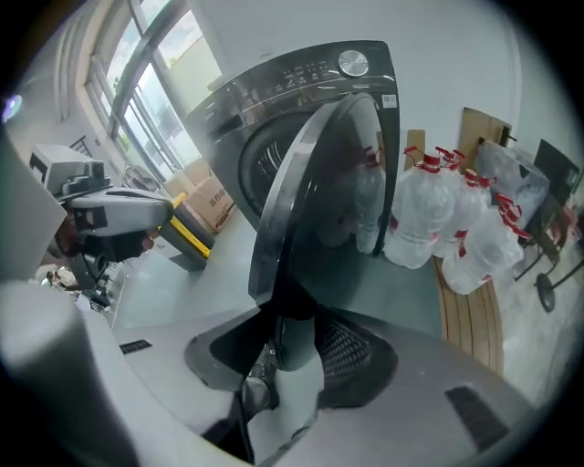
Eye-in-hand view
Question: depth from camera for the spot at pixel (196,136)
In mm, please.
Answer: 328 millimeters

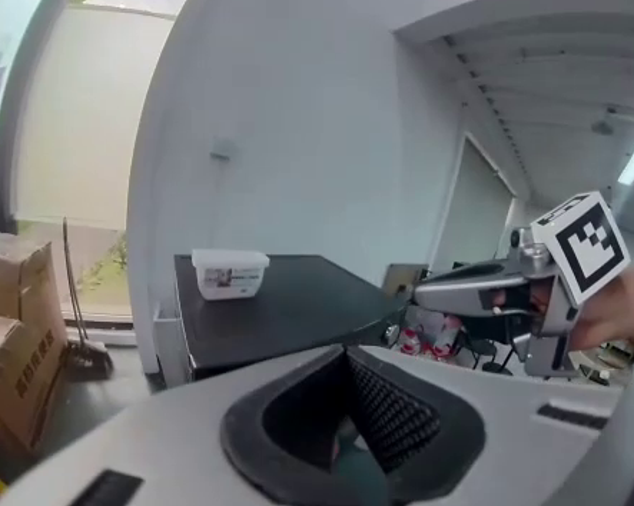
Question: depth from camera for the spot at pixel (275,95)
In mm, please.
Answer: 909 millimeters

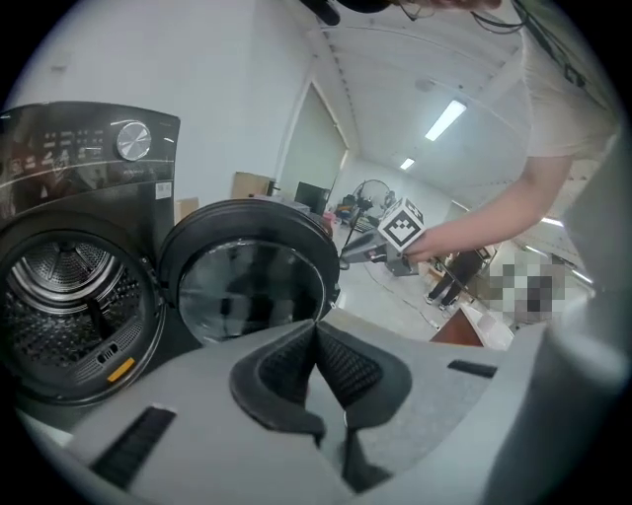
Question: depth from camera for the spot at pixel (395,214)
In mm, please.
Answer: 239 millimeters

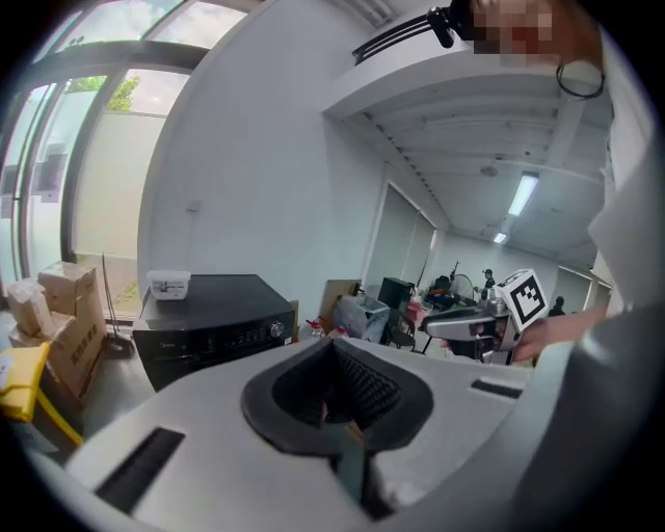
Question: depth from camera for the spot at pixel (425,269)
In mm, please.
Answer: 4708 millimeters

